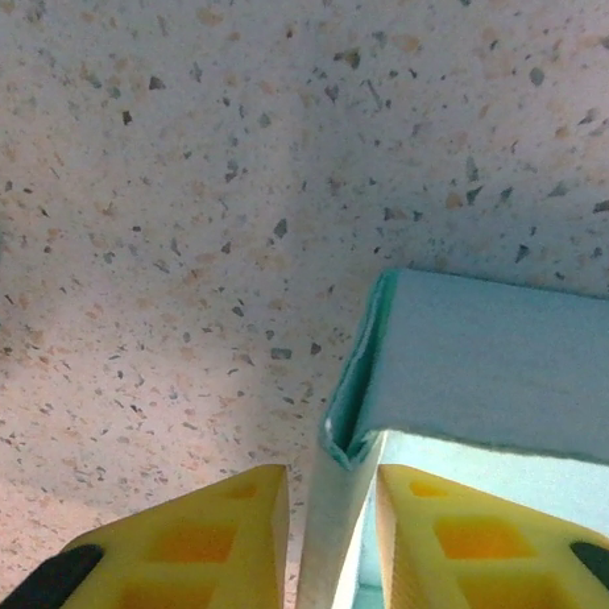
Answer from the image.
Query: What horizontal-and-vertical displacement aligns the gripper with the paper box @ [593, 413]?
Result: Move 3.4 cm to the right and 2.9 cm up to align with the paper box.
